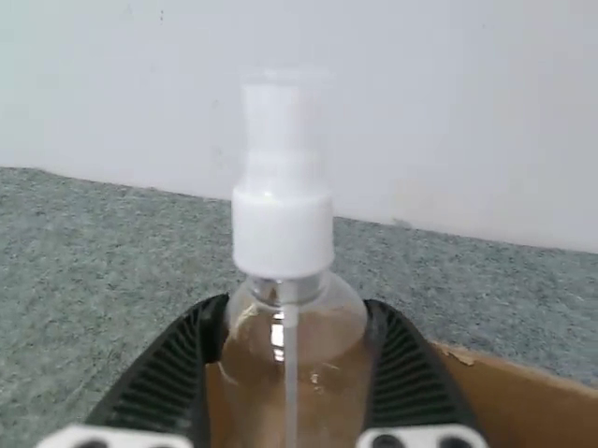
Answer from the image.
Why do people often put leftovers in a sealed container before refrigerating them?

A sealed container keeps the food from drying out and stops its smell from spreading.

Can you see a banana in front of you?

No, there is no banana in view.

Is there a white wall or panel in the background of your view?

Yes, there is.

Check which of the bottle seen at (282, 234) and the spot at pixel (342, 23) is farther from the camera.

the spot at pixel (342, 23)

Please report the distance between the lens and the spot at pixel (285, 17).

34.4 centimetres

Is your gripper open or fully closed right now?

Open, with its fingers apart.

